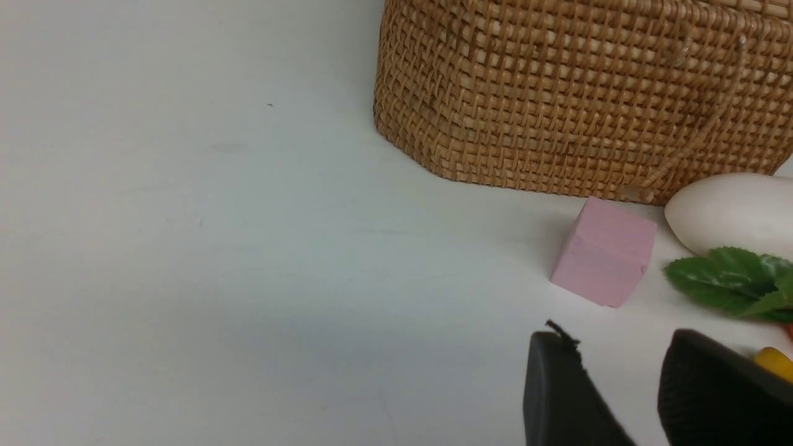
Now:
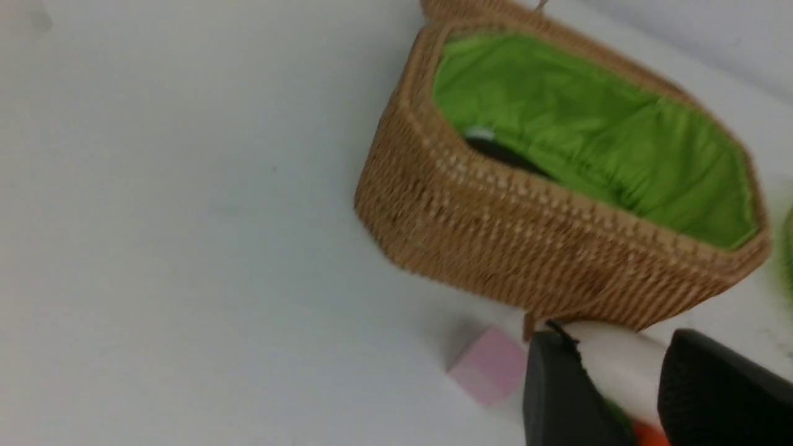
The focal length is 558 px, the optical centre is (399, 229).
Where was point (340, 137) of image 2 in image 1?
[335, 77]
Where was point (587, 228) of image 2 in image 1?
[681, 10]
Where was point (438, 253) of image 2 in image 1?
[495, 129]
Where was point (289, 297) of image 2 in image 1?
[322, 223]
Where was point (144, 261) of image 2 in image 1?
[122, 209]
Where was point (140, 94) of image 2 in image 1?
[92, 64]
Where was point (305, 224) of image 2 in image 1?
[320, 153]
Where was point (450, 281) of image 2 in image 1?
[516, 177]
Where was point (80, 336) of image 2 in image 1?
[44, 299]
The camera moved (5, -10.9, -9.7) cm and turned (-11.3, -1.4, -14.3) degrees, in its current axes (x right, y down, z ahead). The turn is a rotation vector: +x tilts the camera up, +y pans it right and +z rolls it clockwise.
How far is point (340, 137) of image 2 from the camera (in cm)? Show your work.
Same point in image 1: (335, 77)
Lens distortion: small
With the camera's turn undone = (335, 77) rotated by (11.3, 1.4, 14.3) degrees = (401, -59)
Shift in y = -59 - 137 = -196 px
Pixels from centre = -59 - 229 = -288 px
Depth = (focal length × move down - pixels from centre × move ahead) / shift = (558 × (-10.9) - (-288) × (-9.7)) / (-196) = (-6082.2 - 2793.6) / (-196) = -8875.8 / (-196) = 45.3 cm
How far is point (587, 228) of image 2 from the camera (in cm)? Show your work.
Same point in image 1: (681, 10)
Lens distortion: small
With the camera's turn undone = (681, 10) rotated by (11.3, 1.4, 14.3) degrees = (790, -42)
Shift in y = -42 - 228 = -270 px
Pixels from centre = -42 - 229 = -271 px
Depth = (focal length × move down - pixels from centre × move ahead) / shift = (558 × (-10.9) - (-271) × (-9.7)) / (-270) = (-6082.2 - 2628.7) / (-270) = -8710.9 / (-270) = 32.3 cm
